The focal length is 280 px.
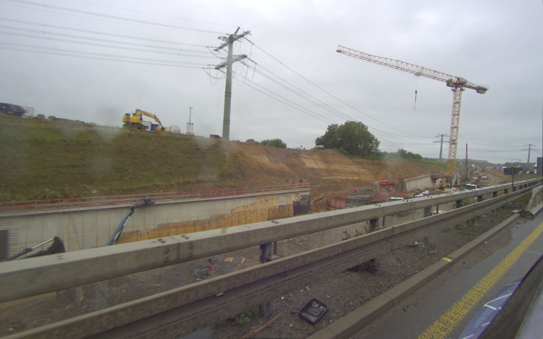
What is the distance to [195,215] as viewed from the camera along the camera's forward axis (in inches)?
1571

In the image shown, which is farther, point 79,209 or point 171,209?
point 171,209

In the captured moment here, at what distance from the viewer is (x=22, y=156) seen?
35431 millimetres

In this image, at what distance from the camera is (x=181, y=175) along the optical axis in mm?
45147

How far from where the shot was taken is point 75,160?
38603 mm

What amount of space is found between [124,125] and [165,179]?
20.4 metres

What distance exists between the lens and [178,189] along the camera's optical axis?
42.2 m

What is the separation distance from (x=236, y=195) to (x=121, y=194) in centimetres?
1627

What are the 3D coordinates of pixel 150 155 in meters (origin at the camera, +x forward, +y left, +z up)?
(46.09, 19.20, 1.77)

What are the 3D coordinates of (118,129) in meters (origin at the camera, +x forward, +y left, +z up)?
(48.02, 25.46, 6.11)

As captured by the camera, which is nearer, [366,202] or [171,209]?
[171,209]

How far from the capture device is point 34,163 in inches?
1398

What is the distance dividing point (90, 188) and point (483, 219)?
3988cm

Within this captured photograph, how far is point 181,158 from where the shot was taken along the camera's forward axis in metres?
48.7

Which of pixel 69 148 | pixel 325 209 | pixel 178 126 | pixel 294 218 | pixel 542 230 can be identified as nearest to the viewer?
pixel 542 230

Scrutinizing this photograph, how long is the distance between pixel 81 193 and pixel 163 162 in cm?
1339

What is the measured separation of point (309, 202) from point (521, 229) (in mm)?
48945

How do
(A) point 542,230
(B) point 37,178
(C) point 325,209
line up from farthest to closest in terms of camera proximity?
1. (C) point 325,209
2. (B) point 37,178
3. (A) point 542,230

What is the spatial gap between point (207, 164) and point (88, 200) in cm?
1988

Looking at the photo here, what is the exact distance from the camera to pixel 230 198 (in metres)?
44.0

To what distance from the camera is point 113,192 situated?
36.7 meters

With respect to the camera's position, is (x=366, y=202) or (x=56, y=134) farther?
(x=366, y=202)

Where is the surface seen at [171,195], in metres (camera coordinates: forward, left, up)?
(37.59, 12.86, -3.77)
